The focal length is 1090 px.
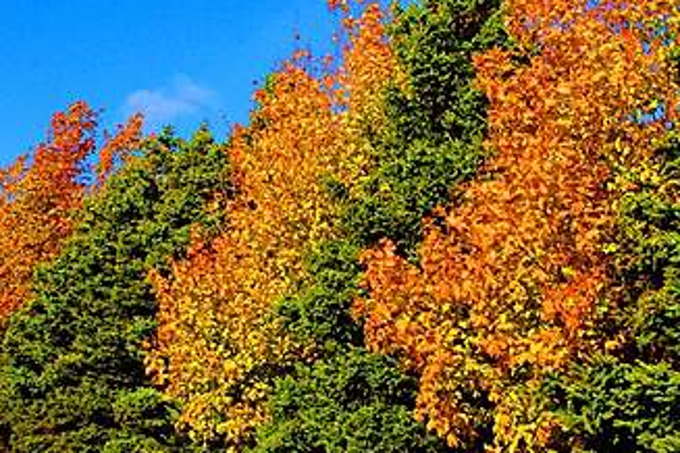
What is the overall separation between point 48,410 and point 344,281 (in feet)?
46.8

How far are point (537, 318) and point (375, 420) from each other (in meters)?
3.65

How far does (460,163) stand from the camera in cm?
1708

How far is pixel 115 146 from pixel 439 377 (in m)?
27.4

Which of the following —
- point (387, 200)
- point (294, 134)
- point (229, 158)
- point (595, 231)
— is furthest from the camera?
point (229, 158)

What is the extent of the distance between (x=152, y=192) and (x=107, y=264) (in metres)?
2.35

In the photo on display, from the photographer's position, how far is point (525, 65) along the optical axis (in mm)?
16178

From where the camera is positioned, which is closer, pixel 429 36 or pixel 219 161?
pixel 429 36

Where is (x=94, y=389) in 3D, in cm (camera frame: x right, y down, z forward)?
(-609, 405, 2688)

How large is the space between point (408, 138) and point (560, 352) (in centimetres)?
628

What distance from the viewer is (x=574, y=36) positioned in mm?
14369

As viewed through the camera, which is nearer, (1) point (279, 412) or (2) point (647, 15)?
(2) point (647, 15)

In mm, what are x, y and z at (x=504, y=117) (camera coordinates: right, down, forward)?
(2182, -1451, 14620)

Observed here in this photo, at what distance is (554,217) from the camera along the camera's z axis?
13.5 m

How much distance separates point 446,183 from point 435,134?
3.78 feet

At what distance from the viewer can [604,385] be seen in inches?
474

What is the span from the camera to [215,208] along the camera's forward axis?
2545 cm

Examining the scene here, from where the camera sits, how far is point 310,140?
2112 centimetres

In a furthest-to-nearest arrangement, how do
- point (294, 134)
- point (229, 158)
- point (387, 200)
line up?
point (229, 158) > point (294, 134) > point (387, 200)

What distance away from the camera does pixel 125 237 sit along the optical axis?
2734cm

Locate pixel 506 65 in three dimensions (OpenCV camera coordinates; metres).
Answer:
(2.28, -2.21, 15.07)

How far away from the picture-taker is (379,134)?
20.0 meters

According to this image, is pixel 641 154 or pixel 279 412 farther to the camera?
pixel 279 412
